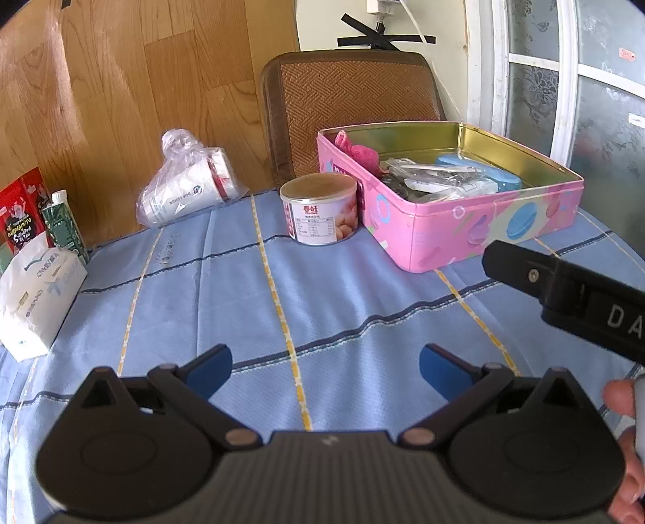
**Question:** Between the point seen at column 484, row 171 and the small can seen at column 321, row 210, what's the distance? Answer in a sentence.
**Answer:** distance from the point seen at column 484, row 171 to the small can seen at column 321, row 210 is roughly 24.4 cm

**Question:** what's the real distance the point at column 279, row 99 to the point at column 130, row 159
Answer in a sentence.
**Answer:** The distance from the point at column 279, row 99 to the point at column 130, row 159 is 28.3 cm.

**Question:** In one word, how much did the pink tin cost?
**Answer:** Unknown

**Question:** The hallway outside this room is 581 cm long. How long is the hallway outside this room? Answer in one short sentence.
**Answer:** The hallway is 581 cm long.

**Question:** Between the point at column 119, row 165 and the blue checked tablecloth seen at column 242, row 290, how far is it? Answer in a sentence.
**Answer:** Measured point to point, the blue checked tablecloth seen at column 242, row 290 and the point at column 119, row 165 are 38.4 cm apart.

**Question:** What distance separates the blue checked tablecloth seen at column 242, row 290 from the camera? Answer in a sentence.
**Answer:** Measured from the camera, the blue checked tablecloth seen at column 242, row 290 is 27.4 cm away.

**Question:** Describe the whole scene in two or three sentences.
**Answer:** A table covered with a blue cloth holds a pink rectangular tin filled with small items, a round can, a plastic-wrapped roll and a white soft pack. Behind it are a brown chair back, a wood-patterned surface and a white-framed door with patterned glass. Black gripper parts fill the bottom of the view, and someone's fingers show at the right edge.

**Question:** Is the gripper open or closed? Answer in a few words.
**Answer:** It is open.

